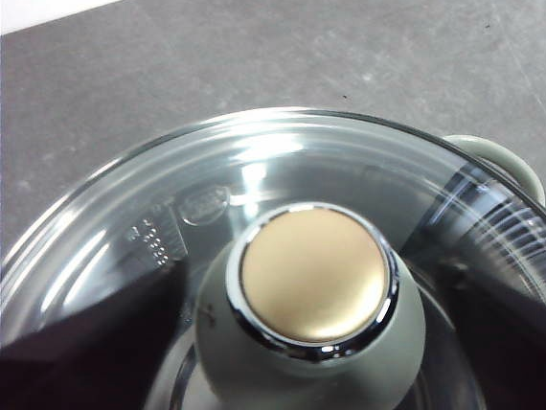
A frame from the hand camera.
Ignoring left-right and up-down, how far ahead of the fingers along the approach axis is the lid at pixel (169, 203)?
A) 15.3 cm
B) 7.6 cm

B

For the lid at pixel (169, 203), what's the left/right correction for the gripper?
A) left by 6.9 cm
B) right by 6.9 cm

A

